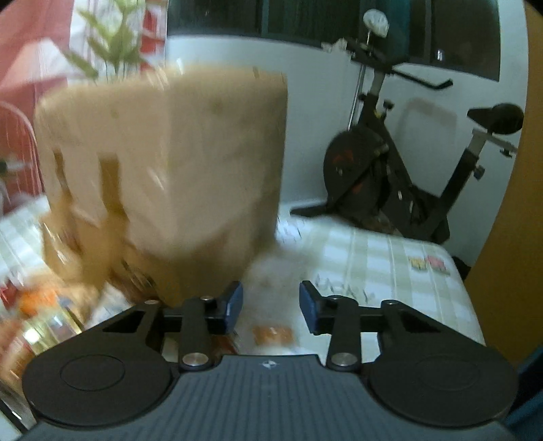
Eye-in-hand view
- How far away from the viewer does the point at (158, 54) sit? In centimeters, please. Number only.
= 69
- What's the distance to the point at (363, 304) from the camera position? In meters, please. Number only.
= 0.26
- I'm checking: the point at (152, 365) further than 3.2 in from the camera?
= no
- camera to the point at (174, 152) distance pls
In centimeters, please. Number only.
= 14
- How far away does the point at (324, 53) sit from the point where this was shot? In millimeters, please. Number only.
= 1224
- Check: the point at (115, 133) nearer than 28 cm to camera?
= yes
